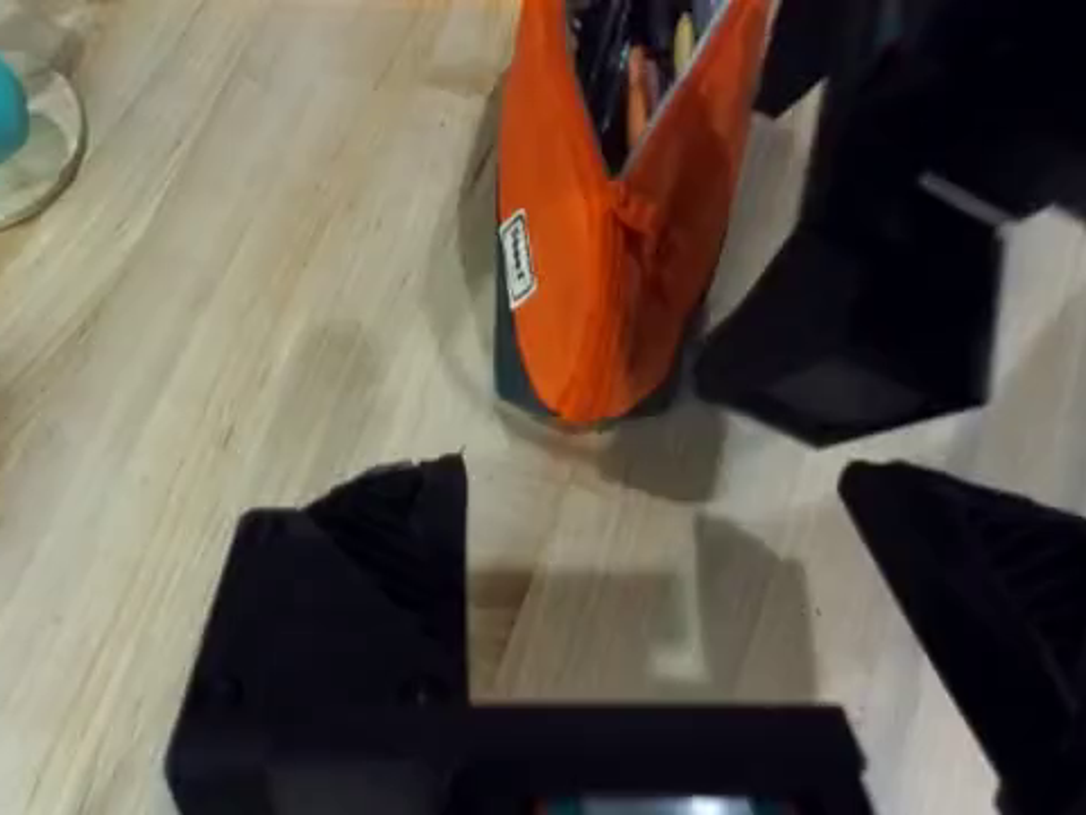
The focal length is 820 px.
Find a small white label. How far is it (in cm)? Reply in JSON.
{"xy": [512, 229], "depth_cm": 34.1}
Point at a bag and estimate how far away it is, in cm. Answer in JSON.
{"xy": [607, 252], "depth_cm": 28.2}
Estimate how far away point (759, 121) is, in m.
0.400
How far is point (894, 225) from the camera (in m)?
0.176
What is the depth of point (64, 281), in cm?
38.5
